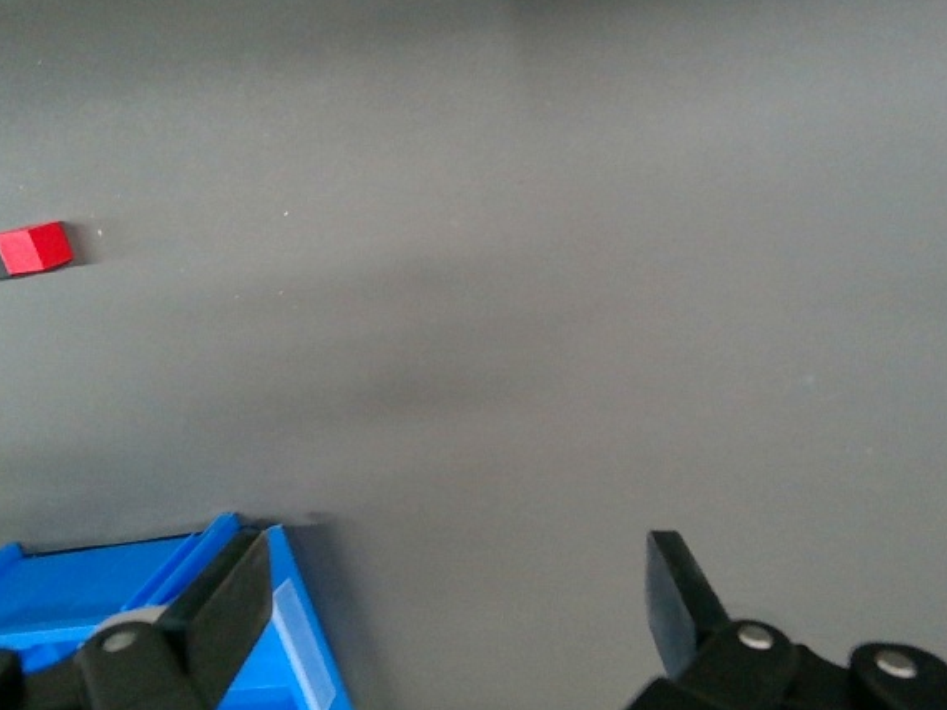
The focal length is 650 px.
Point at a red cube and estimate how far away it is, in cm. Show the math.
Pixel: (30, 250)
Opposite edges: (28, 226), (39, 269)
Apparent size = sqrt((39 - 28)^2 + (269 - 226)^2) = 44 px
Real size ≈ 3.7 cm
Distance = focal length * real size / apparent size = 650 * 3.7 / 44 = 54.7 cm
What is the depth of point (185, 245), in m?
0.56
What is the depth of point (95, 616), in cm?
54.6
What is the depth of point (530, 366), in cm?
55.2
